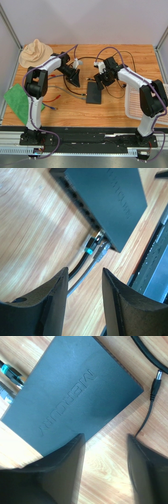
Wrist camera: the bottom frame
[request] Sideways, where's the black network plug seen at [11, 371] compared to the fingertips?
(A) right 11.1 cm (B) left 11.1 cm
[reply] B
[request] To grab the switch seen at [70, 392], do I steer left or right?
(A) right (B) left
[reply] B
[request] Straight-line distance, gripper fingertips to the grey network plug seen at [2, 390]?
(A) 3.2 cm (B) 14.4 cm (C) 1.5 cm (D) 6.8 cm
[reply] B
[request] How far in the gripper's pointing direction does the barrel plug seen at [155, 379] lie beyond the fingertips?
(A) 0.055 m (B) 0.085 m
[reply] A
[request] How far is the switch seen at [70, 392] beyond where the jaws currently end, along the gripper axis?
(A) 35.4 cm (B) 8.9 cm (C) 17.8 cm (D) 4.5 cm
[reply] D
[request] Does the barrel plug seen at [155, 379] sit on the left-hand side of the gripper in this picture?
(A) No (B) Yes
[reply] A
